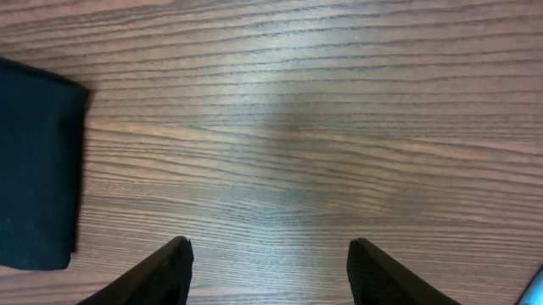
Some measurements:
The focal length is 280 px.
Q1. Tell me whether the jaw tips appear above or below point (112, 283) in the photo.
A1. above

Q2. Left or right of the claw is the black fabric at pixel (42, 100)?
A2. left

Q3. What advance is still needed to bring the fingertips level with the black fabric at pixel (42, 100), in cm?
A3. approximately 15.9 centimetres

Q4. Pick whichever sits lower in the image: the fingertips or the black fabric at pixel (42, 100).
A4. the fingertips

